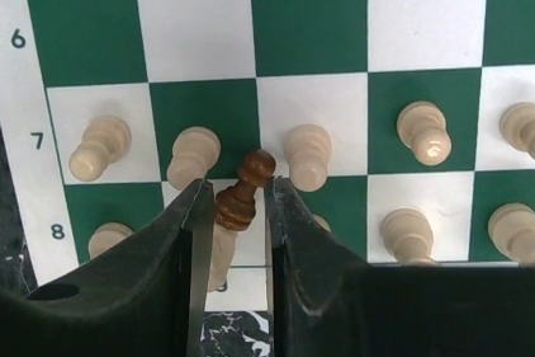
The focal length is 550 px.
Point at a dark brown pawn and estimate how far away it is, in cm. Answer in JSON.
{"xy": [235, 200], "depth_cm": 19.0}
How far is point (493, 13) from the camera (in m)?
0.172
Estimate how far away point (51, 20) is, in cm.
18.3
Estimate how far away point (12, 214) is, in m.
0.211
